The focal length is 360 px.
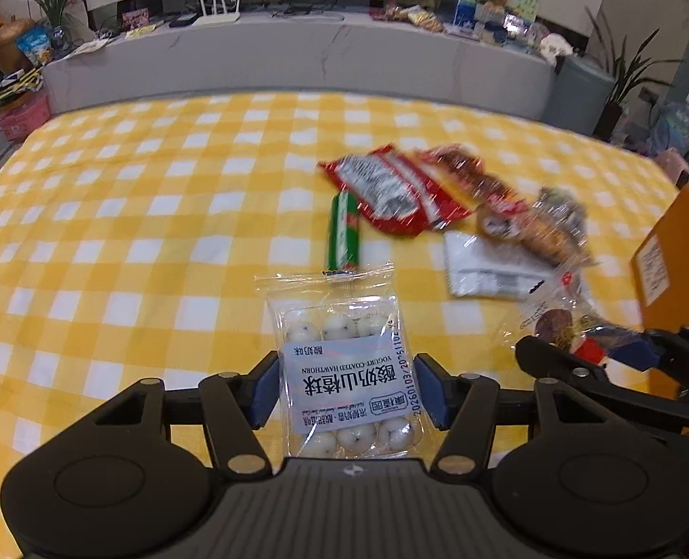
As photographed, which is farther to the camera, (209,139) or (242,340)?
(209,139)

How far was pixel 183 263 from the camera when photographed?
0.255 m

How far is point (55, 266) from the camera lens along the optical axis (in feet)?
0.799

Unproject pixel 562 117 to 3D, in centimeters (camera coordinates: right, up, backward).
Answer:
(92.1, 69.0, -120.0)

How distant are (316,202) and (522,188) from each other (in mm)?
223

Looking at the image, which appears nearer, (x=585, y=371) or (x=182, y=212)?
(x=585, y=371)

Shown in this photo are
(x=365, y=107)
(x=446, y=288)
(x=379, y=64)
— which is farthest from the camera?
(x=379, y=64)

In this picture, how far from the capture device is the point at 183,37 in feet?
3.631

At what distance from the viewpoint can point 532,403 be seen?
3.37 inches

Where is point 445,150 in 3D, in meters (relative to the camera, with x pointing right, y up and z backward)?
(0.109, 0.140, -0.359)

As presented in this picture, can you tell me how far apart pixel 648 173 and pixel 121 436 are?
2.423 ft

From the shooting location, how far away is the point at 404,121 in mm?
409

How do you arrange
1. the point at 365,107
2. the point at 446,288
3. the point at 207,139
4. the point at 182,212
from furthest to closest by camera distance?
the point at 365,107, the point at 207,139, the point at 182,212, the point at 446,288

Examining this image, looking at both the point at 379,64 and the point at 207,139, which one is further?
the point at 379,64

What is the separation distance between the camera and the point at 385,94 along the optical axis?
1.370 meters

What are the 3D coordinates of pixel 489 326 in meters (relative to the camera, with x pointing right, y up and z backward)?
(0.104, -0.034, -0.241)

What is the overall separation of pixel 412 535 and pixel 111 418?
0.244ft

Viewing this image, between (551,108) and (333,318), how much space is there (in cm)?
160.7

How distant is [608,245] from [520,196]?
0.389ft

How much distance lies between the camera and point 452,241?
28.1cm

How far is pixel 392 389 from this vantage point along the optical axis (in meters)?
0.135

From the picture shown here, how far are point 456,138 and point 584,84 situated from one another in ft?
3.906

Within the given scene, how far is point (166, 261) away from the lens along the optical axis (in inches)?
10.10
